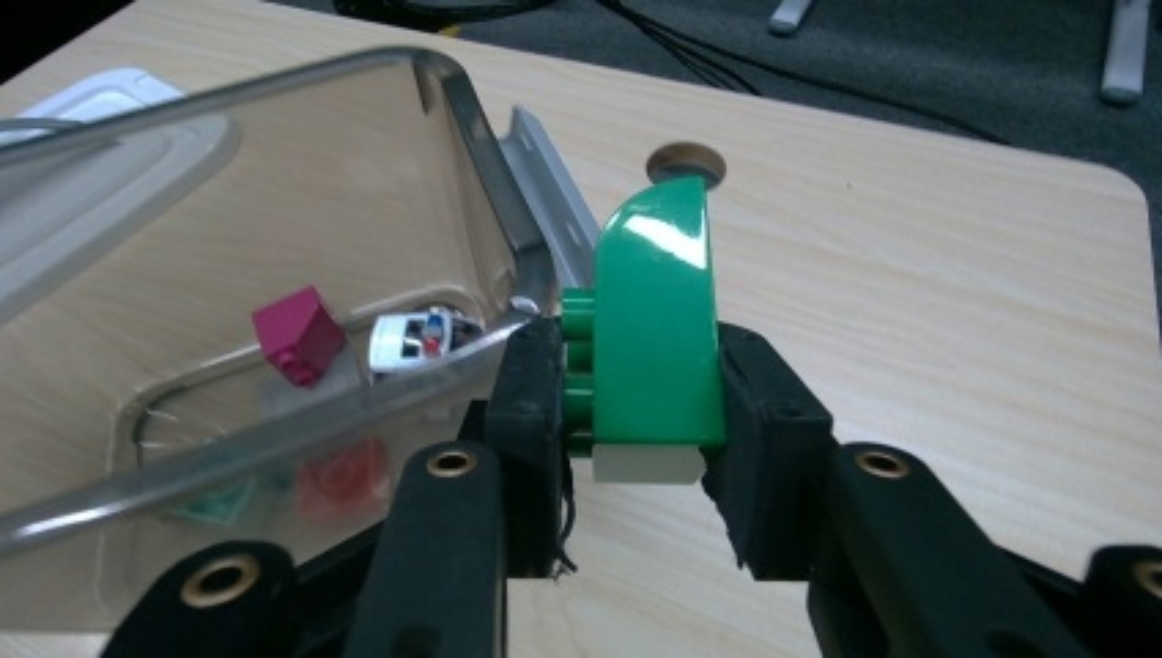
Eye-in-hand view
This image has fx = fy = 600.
Teleop here, how wide is the magenta block @ (297,333) so I can set the jaws (millimeters)? Answer in JSON. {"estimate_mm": 35}
For my lab report, what is the width of the green toy block @ (656,322) (millimeters)? Answer in JSON. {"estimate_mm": 24}
Who's closer to the camera, the green toy block @ (656,322) or the small white toy car @ (417,338)? Answer in JSON. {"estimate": "green toy block"}
the depth at the magenta block @ (297,333) (millimeters)? Answer in JSON. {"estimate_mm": 279}
